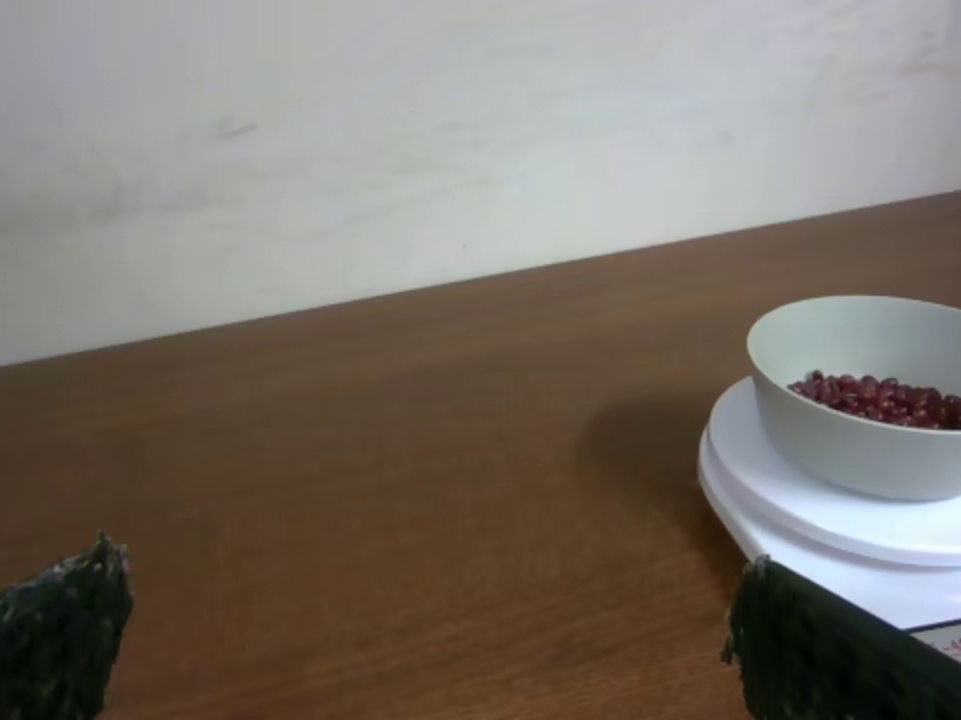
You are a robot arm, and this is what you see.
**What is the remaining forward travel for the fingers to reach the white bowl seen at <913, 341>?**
9.0 inches

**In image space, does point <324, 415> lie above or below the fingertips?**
above

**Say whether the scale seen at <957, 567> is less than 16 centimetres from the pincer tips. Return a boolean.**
false

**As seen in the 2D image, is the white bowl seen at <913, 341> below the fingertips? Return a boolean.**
false

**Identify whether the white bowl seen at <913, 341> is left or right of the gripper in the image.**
right

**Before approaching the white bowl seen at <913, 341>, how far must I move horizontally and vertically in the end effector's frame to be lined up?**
9.4 inches right, then 2.5 inches down

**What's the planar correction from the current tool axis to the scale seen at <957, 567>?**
8.2 inches right, then 4.6 inches down

